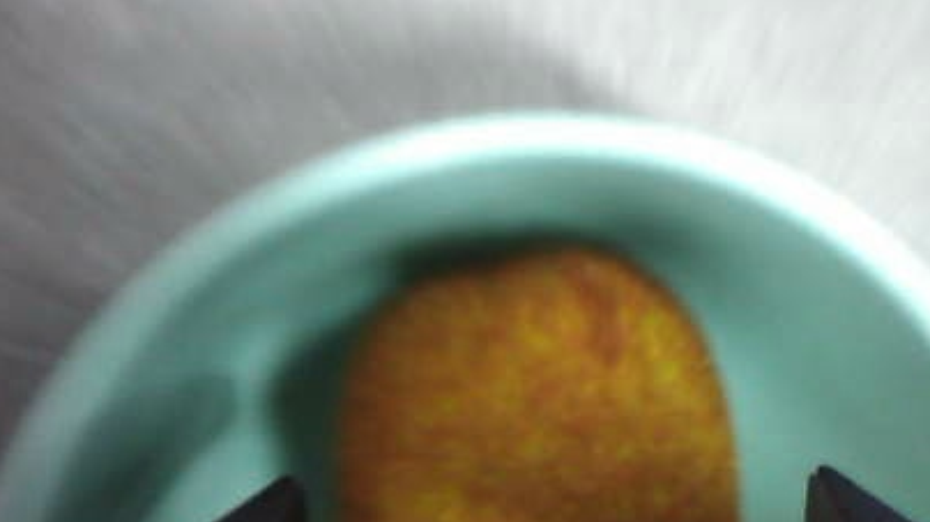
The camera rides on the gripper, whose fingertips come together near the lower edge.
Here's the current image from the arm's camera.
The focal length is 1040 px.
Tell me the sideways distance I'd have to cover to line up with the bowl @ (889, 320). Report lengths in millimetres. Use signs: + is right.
39
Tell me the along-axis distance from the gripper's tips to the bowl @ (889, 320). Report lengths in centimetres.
1.1
